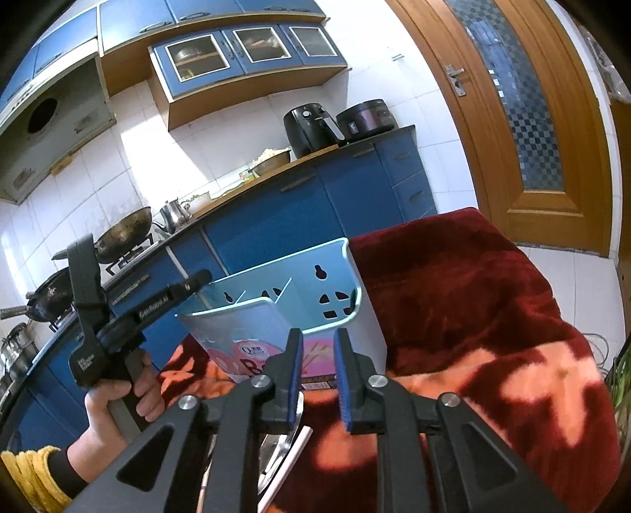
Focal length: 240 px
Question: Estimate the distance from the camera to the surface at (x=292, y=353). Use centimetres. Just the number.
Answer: 9.8

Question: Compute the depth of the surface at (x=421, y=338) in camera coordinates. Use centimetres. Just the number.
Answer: 21.3

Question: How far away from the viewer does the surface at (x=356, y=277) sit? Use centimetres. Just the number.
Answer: 17.8

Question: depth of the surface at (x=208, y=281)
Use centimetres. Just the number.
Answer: 25.4

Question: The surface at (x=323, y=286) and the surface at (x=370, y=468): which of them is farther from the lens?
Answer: surface at (x=323, y=286)

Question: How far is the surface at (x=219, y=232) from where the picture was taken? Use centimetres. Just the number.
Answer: 68.8

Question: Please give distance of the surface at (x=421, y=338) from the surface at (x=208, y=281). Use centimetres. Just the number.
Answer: 23.3

